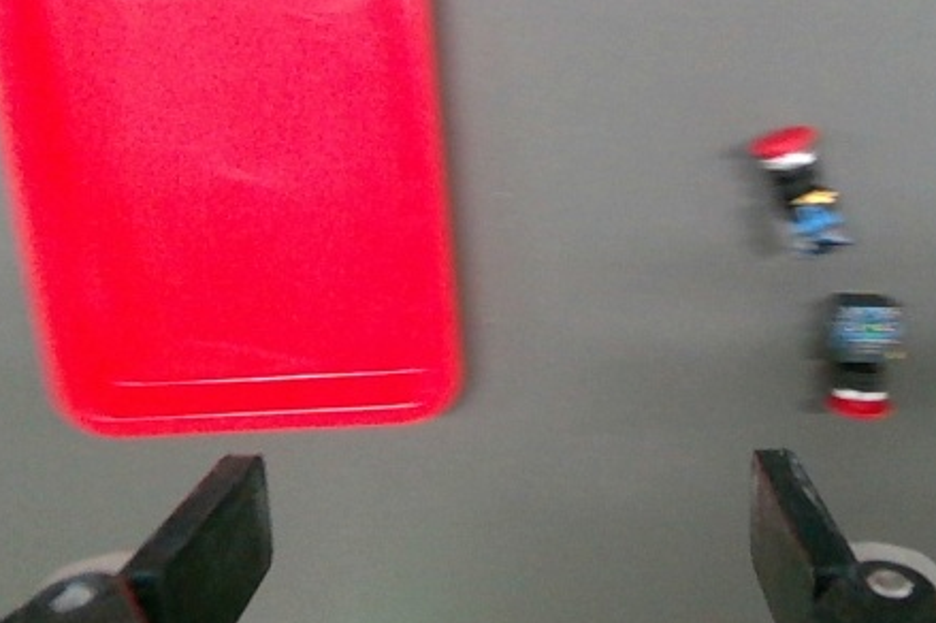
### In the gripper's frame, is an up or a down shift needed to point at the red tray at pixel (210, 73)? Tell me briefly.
Move up.

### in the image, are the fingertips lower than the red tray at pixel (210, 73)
Yes.

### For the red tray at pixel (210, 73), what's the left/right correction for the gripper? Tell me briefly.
Around 21.6 cm left.

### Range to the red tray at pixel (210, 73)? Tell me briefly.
The red tray at pixel (210, 73) sits about 52.3 cm away.

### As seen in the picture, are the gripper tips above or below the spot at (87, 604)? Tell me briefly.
The gripper tips appear above the spot at (87, 604) in the picture.

